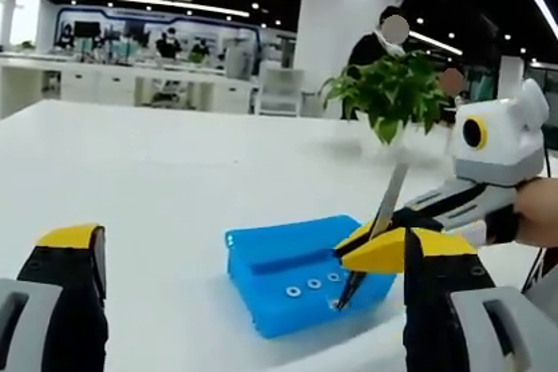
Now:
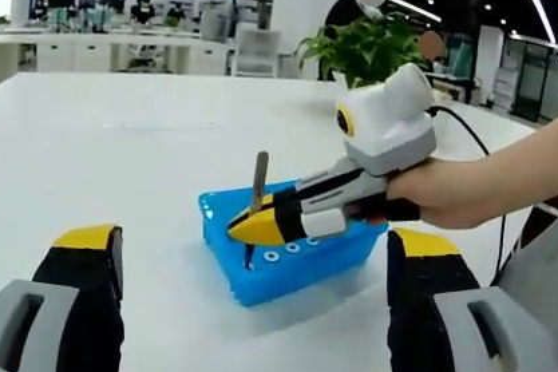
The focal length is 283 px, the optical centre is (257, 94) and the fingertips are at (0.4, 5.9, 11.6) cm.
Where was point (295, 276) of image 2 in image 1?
[316, 311]
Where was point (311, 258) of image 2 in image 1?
[332, 294]
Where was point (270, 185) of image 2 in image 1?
[298, 223]
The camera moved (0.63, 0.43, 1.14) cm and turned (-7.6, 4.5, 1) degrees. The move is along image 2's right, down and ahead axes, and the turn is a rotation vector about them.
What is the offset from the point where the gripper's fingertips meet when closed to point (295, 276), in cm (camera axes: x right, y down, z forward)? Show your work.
Match in image 1: (316, 311)
Lens distortion: too large to triangulate
Depth ≈ 20.5 cm
Right of the camera ≈ 3.2 cm
Down from the camera ≈ 15.6 cm
Offset = (right, down, depth) - fingertips = (3.2, 15.6, 20.5) - (0.4, 5.9, 11.6) = (2.8, 9.7, 8.9) cm
Between the fingers? no
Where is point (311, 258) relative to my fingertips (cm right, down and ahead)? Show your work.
Match in image 1: (332, 294)
Lens distortion: too large to triangulate
Depth ≈ 20.5 cm
Right of the camera ≈ 4.5 cm
Down from the camera ≈ 13.8 cm
Offset = (right, down, depth) - fingertips = (4.5, 13.8, 20.5) - (0.4, 5.9, 11.6) = (4.1, 7.9, 8.9) cm
Between the fingers? no
